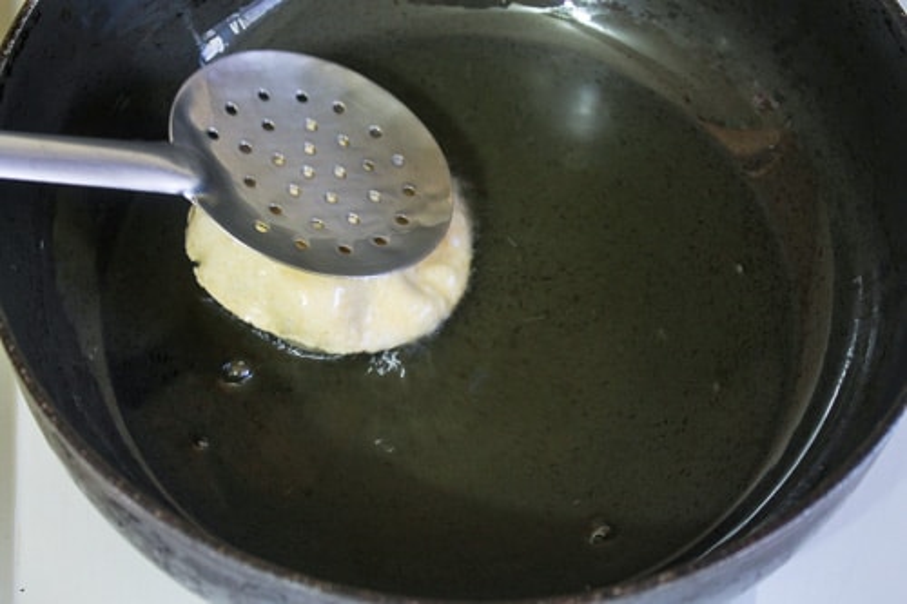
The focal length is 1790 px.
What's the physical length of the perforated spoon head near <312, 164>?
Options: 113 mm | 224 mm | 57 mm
113 mm
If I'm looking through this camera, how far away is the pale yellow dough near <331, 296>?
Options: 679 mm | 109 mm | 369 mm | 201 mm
679 mm
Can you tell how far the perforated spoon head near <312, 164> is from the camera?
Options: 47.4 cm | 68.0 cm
68.0 cm
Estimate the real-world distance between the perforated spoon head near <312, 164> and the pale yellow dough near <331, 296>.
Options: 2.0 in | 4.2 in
2.0 in
